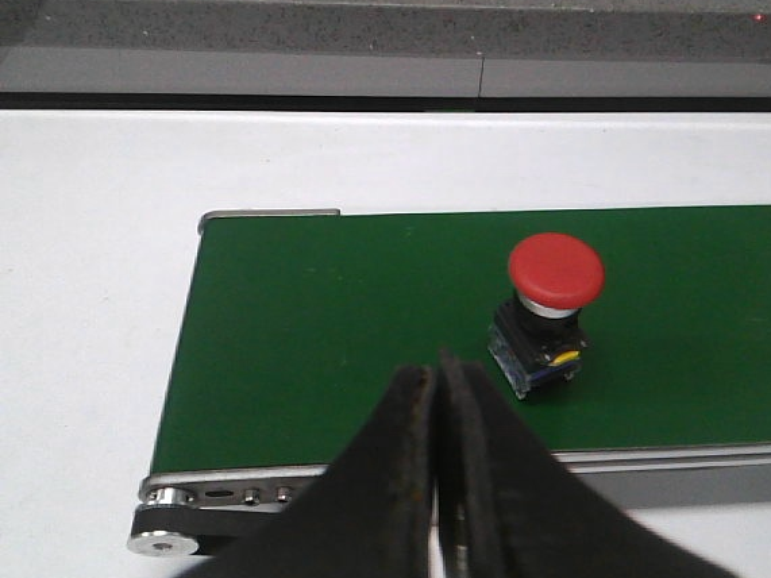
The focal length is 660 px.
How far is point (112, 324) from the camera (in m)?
0.408
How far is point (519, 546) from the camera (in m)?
0.064
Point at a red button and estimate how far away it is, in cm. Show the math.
Position in the image: (556, 270)
Opposite edges: (509, 270), (604, 270)
Size in the image = 604 - 509 = 95 px
True size ≈ 3.7 cm
Depth = focal length · true size / size in the image = 660 · 3.7 / 95 = 25.7 cm
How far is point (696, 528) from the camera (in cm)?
34.3
